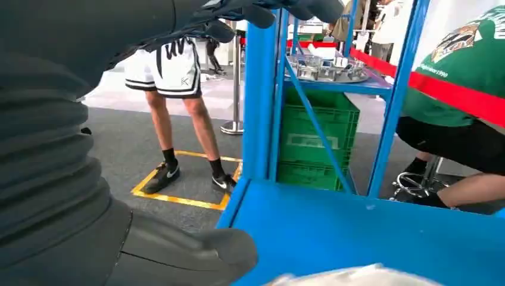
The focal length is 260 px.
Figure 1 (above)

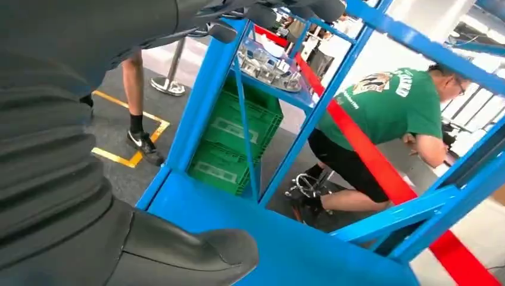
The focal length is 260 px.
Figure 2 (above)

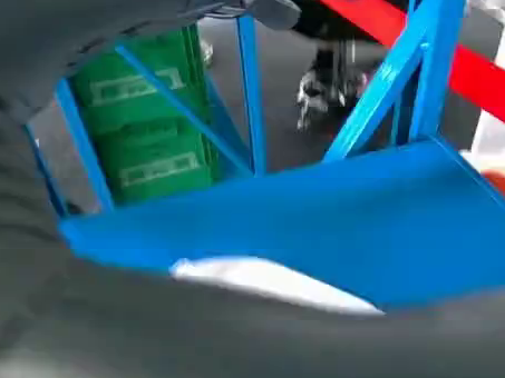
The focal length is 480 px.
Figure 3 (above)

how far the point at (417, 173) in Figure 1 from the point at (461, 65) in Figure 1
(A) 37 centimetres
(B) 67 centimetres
B

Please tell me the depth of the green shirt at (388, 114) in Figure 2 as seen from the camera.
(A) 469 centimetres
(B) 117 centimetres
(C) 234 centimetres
B

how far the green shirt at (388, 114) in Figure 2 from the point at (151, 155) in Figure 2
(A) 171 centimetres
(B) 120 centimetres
B

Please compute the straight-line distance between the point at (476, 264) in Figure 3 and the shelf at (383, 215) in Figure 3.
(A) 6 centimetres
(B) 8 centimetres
B

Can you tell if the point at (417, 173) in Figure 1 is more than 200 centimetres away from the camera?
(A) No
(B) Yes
A

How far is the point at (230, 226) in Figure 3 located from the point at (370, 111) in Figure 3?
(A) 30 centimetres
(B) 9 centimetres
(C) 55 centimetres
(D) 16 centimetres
D

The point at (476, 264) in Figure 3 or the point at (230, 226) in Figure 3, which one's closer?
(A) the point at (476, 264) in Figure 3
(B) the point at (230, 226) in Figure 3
A

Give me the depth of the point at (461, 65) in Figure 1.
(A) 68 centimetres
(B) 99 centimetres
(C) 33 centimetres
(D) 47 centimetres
B

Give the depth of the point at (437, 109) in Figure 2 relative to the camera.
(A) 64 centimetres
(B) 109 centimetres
B

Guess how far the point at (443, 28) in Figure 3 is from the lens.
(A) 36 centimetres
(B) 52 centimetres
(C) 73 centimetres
A

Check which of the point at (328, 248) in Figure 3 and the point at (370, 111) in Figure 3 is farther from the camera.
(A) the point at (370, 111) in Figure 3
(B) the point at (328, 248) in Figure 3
A

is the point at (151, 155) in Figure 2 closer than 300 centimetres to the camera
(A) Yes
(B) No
A

